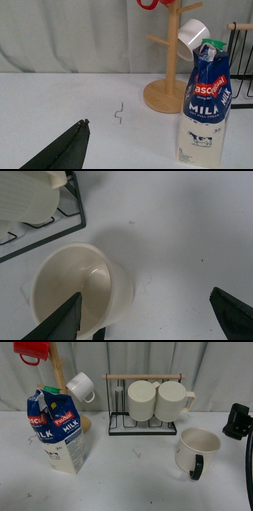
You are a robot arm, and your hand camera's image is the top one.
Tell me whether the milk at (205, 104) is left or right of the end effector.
right
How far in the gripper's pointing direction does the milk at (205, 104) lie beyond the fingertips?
16.1 centimeters
